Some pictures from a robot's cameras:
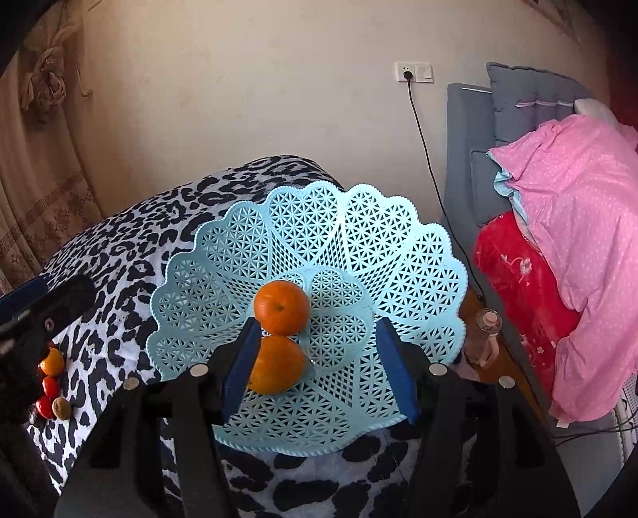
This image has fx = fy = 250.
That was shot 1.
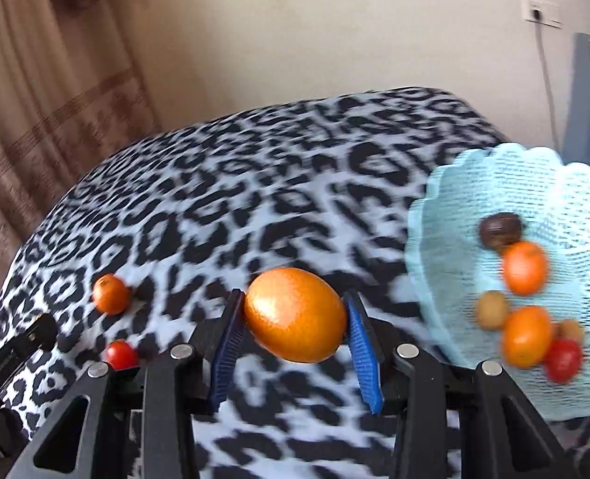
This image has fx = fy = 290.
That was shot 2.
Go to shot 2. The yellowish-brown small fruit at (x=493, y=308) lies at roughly 14.8 cm from the camera.
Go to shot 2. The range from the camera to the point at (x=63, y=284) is 27.8 cm.
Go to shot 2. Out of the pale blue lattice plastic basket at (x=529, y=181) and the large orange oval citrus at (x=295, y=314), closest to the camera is the large orange oval citrus.
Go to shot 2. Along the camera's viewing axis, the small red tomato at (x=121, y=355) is 18.7 cm out.
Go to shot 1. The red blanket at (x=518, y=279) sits 65.8 cm from the camera.
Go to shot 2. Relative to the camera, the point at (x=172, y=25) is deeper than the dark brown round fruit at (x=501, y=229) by 59.8 cm.
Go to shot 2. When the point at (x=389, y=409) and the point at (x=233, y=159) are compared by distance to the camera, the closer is the point at (x=389, y=409).
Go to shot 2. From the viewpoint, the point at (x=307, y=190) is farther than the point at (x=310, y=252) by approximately 4.9 cm.
